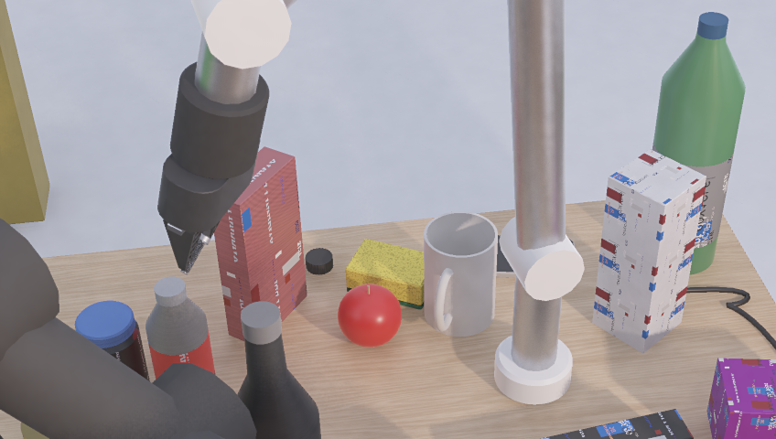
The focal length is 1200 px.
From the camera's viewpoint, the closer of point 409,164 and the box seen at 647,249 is the box seen at 647,249.
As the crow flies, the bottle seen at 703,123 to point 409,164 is 1.40 meters.
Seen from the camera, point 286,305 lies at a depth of 1.34 meters.
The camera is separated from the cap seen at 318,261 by 1.40 meters.
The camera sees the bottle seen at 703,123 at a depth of 1.26 meters.
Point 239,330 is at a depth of 1.31 meters.
